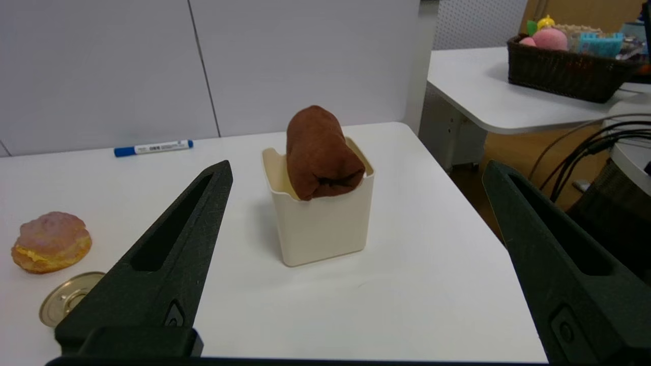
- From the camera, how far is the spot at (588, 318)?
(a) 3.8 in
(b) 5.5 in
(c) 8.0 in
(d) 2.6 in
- (d)
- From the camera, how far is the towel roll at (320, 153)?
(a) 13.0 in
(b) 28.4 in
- (a)
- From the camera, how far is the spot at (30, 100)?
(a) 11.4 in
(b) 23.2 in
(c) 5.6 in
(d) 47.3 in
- (b)
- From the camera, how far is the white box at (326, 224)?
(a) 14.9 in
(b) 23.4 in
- (a)
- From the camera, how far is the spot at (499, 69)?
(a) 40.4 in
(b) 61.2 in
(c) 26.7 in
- (a)
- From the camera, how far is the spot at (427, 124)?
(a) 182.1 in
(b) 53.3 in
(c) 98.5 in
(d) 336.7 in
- (b)
